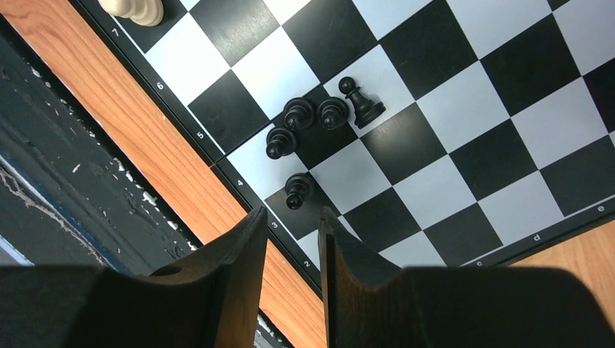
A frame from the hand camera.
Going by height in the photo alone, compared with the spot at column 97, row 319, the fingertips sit higher.
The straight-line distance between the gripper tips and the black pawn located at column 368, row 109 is 6.0 centimetres.
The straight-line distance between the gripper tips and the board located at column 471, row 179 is 9.2 centimetres.
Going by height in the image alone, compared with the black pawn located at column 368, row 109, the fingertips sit lower.
